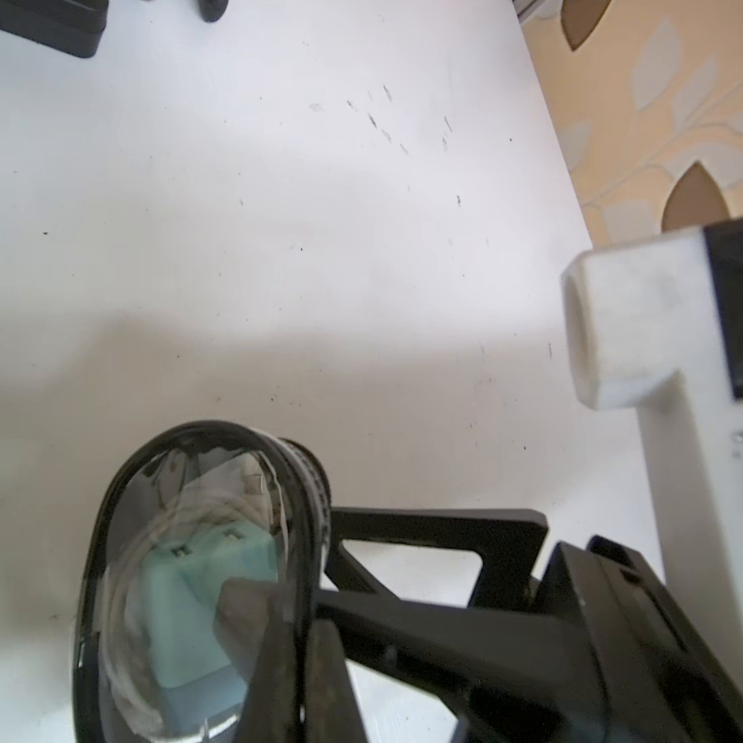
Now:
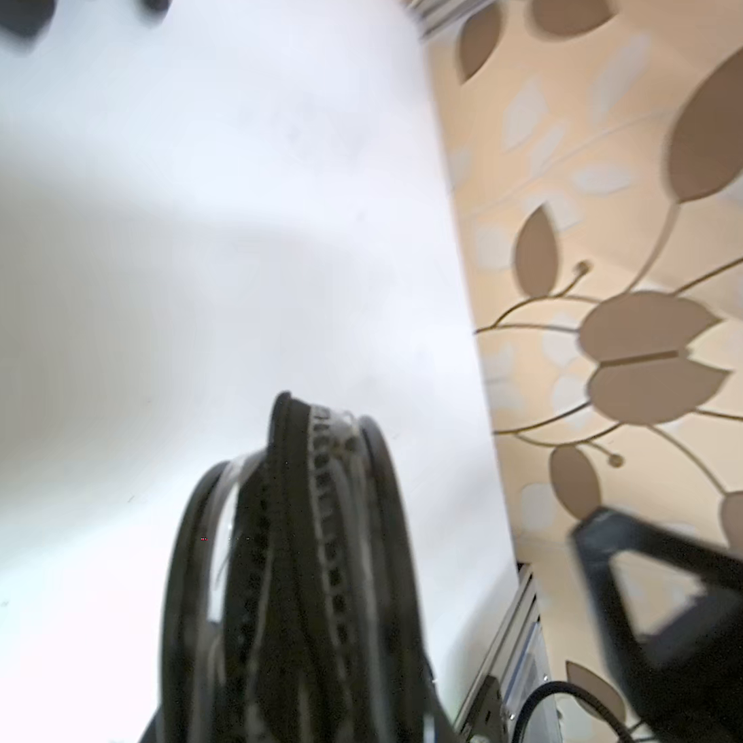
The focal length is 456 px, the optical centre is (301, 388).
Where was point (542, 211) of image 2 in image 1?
[699, 169]
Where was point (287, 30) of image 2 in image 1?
[360, 20]
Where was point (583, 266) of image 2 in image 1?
out of view
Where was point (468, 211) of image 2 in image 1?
[594, 191]
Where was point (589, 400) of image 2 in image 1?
out of view
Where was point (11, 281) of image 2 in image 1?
[69, 273]
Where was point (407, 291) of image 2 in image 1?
[524, 279]
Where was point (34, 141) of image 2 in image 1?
[95, 140]
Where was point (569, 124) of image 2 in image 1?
[723, 60]
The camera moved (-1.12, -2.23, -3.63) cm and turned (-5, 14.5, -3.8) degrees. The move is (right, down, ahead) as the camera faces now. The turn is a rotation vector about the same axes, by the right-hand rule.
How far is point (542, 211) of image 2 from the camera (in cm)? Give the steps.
In image 1: (699, 169)
Lens distortion: small, but non-square pixels can throw off triangulation
Estimated depth ≈ 58.3 cm
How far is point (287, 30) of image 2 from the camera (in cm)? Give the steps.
In image 1: (360, 20)
Lens distortion: small, but non-square pixels can throw off triangulation
Estimated depth ≈ 34.7 cm
